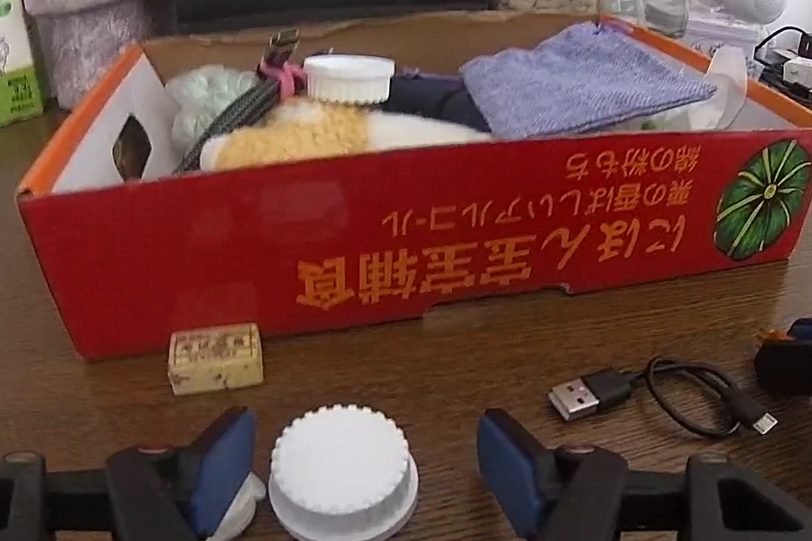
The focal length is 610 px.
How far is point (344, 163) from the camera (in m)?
0.179
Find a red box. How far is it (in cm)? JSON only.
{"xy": [332, 243], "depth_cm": 19.6}
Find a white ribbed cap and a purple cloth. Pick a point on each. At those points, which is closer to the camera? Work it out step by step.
White ribbed cap: at (341, 488), depth ≈ 14.6 cm
Purple cloth: at (604, 85), depth ≈ 24.8 cm
Comparison: 14.6 < 24.8
Answer: white ribbed cap
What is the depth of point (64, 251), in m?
0.181
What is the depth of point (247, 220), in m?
0.186
